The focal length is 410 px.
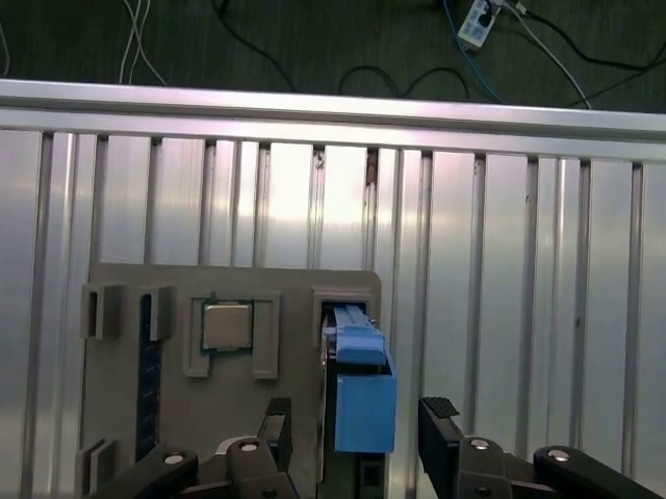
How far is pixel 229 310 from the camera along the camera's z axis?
28.3 centimetres

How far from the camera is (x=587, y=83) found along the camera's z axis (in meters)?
1.179

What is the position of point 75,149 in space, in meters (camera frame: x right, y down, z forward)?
(-0.190, -0.078, 0.304)

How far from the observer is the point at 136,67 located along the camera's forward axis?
1162 millimetres

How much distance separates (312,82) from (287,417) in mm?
1161

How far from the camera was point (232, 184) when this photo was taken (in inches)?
12.01

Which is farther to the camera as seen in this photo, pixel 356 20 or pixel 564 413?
pixel 356 20

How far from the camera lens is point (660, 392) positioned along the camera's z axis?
0.999ft

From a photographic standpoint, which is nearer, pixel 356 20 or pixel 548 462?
pixel 548 462

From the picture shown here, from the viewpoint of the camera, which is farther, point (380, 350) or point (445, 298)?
point (445, 298)

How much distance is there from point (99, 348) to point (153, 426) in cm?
6.8

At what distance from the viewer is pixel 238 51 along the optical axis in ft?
3.807

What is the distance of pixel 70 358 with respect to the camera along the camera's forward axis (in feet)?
0.982

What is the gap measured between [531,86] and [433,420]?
4.235 ft

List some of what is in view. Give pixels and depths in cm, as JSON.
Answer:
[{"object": "grey holder", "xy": [126, 286], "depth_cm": 29.1}, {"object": "disk", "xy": [364, 399], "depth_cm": 14.2}, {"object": "slatted worktop", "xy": [520, 261], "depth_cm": 30.6}, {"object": "processor chip", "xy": [226, 325], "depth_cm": 28.3}]

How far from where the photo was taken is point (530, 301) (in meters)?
0.308

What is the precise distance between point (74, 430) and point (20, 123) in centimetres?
23.0

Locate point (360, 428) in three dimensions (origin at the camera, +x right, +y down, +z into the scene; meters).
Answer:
(0.010, 0.060, 0.141)
